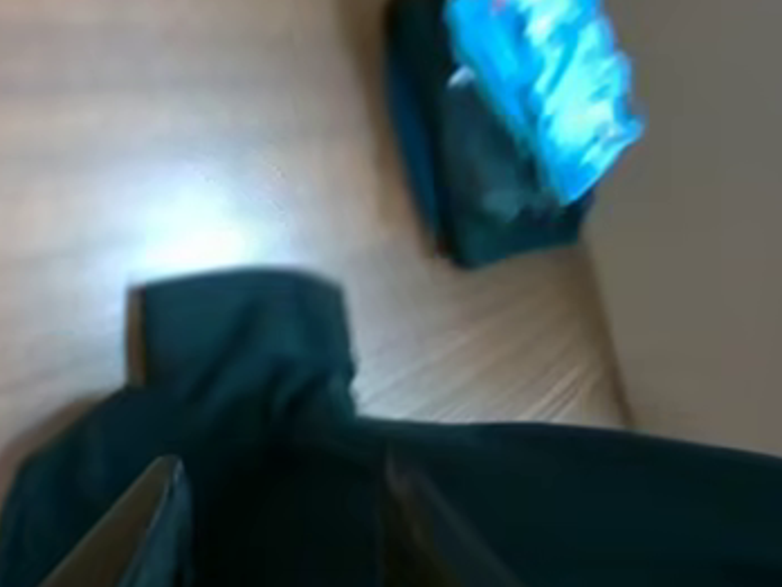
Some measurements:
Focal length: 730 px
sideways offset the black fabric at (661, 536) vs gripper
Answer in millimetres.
right by 137 mm

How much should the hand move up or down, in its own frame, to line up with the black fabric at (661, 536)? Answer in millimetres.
down by 145 mm

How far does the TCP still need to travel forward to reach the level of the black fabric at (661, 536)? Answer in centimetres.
approximately 12.0 cm

